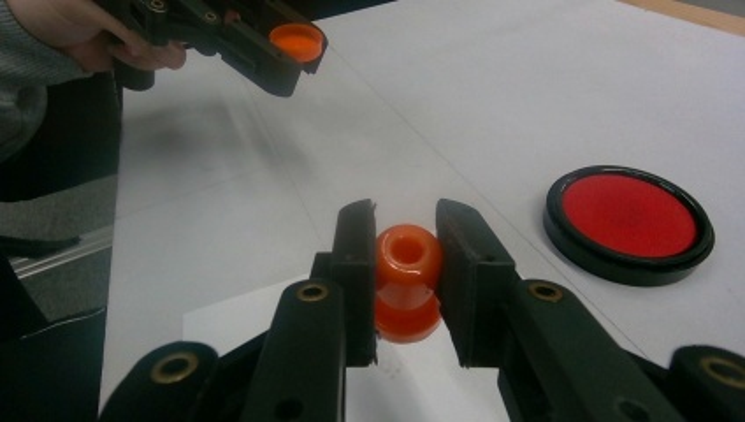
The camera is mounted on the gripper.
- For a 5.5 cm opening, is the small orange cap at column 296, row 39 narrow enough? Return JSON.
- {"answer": true}
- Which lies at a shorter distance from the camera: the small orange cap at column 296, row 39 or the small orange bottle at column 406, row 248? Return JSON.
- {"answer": "small orange bottle"}
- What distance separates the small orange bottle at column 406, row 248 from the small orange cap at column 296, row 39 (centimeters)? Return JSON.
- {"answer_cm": 15.6}
